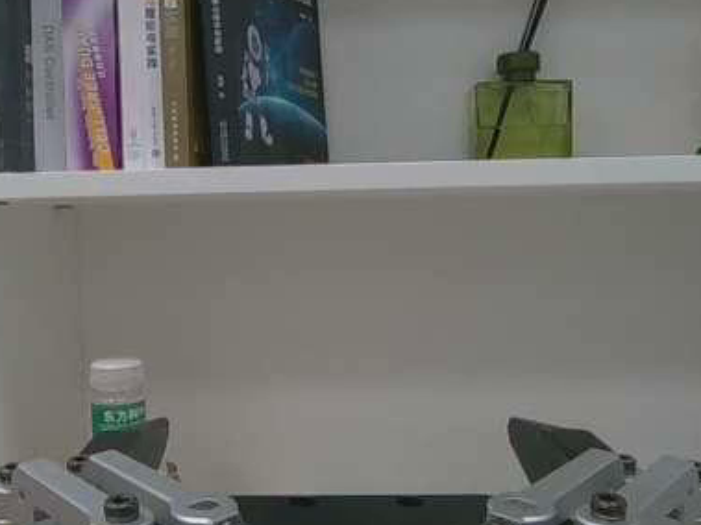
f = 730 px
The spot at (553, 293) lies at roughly 741mm from the camera.
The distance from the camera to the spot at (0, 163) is 544mm.
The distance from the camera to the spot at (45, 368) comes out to 629mm.
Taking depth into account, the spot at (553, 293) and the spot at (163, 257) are 394mm apart.
